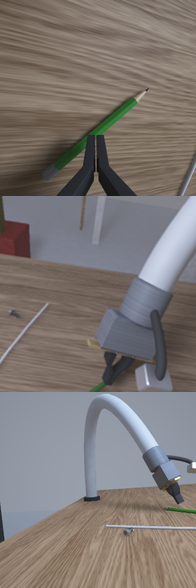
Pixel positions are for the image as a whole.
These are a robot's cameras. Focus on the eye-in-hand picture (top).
What's the camera depth reading for the pencil at (96, 131)? (in centimeters) Tell me briefly. 13.1 cm from the camera.
Guess how far point (127, 67) is from the lens. (in centimeters) Answer in a sentence. I'd say 14.0 cm.
Estimate depth: point (74, 8). (in centimeters) Tell me briefly. 11.0 cm, roughly.
Which is nearer to us in this shot, point (94, 127) or point (22, 67)? Answer in a sentence. I'd say point (22, 67).
